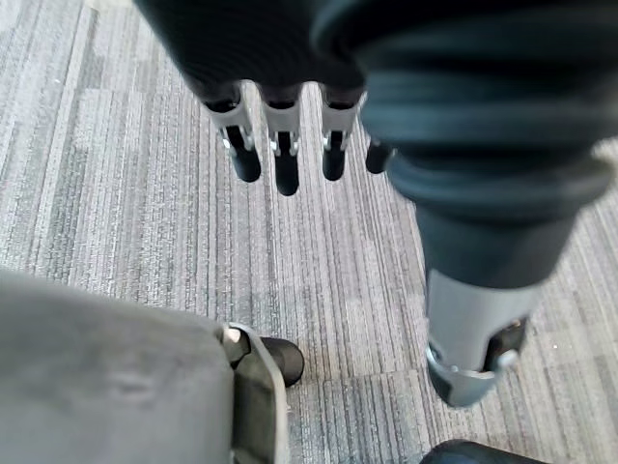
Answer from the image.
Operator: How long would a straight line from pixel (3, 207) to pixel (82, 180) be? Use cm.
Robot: 9.9 centimetres.
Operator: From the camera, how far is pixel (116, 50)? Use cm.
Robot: 49.0 centimetres.
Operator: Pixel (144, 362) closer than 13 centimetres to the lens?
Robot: Yes.
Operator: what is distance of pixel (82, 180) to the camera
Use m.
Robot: 0.415 metres.
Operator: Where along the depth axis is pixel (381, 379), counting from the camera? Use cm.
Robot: 41.6 centimetres.
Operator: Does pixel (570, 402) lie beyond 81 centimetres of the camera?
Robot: No.
